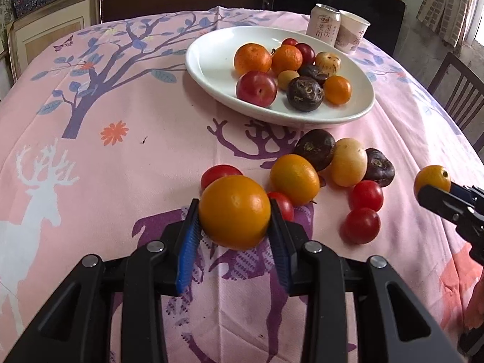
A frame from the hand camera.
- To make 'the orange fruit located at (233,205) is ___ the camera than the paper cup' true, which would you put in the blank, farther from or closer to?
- Closer to.
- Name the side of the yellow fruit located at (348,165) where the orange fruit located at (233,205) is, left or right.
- Left.
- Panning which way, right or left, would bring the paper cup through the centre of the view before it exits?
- Right.
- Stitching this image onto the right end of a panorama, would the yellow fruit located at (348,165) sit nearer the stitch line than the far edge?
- No.
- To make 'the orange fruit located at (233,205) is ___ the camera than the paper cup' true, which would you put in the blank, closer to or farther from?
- Closer to.
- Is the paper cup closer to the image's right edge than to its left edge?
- Yes.
